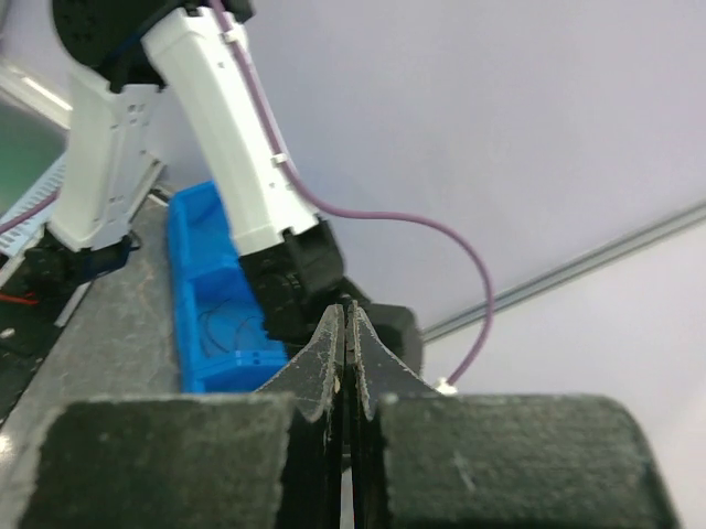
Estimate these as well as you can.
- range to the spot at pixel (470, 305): 1.030 m
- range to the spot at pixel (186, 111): 0.325 m
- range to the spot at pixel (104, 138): 0.381 m
